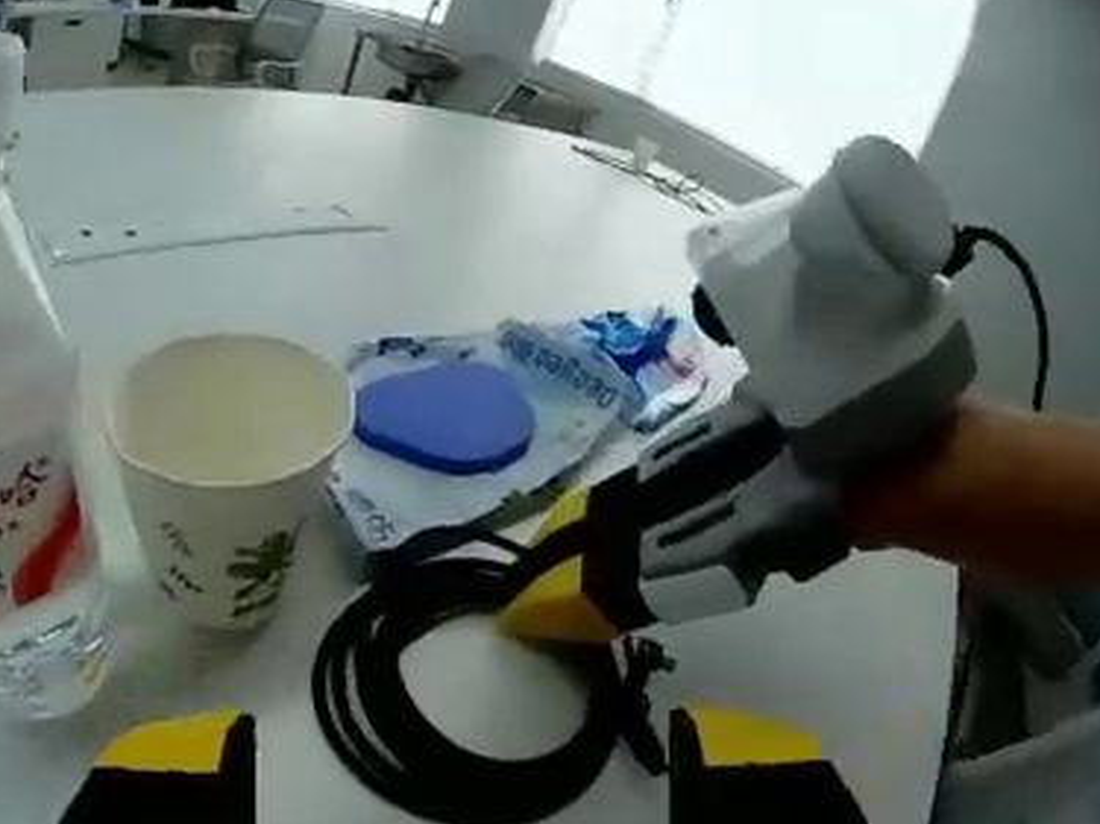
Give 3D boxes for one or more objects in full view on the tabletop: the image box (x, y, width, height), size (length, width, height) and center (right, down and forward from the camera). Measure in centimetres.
white paper cup: [109, 334, 246, 296], [7.1, 6.7, 8.1], [-10.3, 2.7, 17.4] cm

